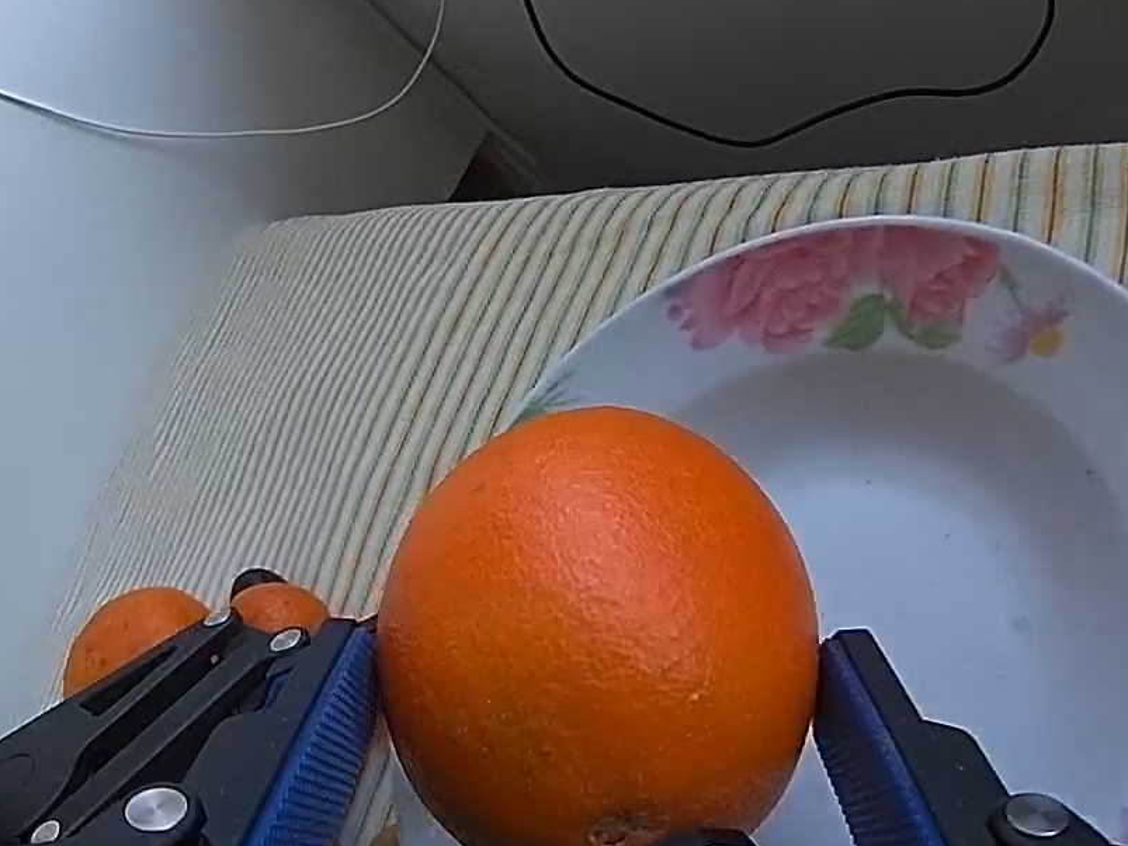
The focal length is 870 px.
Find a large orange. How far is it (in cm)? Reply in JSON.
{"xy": [599, 602], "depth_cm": 9.5}
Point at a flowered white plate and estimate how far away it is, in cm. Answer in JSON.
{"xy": [1005, 475], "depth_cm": 14.8}
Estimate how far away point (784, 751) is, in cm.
10.0
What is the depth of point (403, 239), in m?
0.36
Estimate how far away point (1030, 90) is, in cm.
37.7
